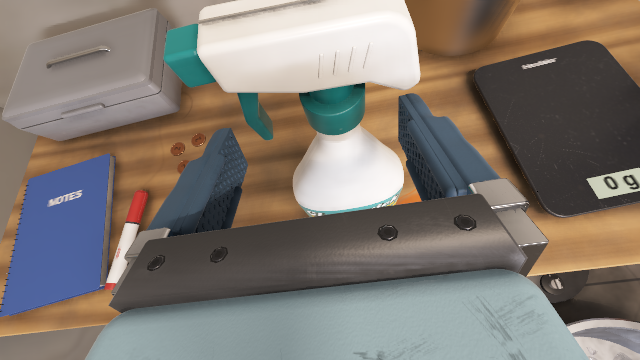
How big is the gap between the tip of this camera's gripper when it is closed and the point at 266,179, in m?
0.231

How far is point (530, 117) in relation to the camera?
32.0 cm

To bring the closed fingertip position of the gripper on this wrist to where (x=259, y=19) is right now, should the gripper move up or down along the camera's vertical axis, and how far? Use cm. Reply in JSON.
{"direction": "up", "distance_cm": 2.7}

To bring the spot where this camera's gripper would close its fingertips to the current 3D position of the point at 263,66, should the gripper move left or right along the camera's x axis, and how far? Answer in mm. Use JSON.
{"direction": "left", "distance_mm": 19}

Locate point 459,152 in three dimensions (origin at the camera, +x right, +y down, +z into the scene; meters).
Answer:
(0.050, -0.010, 0.092)

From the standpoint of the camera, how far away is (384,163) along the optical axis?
0.194 metres

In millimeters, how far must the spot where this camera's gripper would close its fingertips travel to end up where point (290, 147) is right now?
234

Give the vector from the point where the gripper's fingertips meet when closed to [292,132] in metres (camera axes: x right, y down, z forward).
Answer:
(-0.040, -0.045, 0.238)

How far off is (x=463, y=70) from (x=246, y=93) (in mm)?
384

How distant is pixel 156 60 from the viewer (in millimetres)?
395

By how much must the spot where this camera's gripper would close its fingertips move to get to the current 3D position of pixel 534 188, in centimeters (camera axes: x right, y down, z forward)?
(24.5, 3.7, 13.9)

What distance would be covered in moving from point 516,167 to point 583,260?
0.117m

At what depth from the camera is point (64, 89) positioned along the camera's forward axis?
38.2cm

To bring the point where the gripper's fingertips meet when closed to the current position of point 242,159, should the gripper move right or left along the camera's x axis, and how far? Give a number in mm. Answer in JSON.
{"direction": "left", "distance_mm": 45}

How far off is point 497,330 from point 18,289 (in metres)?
0.560

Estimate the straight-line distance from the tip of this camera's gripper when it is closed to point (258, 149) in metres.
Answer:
0.255

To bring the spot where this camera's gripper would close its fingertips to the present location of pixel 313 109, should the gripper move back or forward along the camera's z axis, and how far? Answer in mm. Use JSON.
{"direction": "back", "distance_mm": 29}

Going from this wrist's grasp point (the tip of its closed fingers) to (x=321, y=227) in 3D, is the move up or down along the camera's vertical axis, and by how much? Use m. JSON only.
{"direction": "down", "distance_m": 0.040}

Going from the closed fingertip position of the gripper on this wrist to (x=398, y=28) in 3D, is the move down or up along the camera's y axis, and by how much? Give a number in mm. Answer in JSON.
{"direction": "up", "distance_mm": 24}

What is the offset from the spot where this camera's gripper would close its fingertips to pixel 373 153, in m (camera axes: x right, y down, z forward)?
(0.040, 0.009, 0.028)
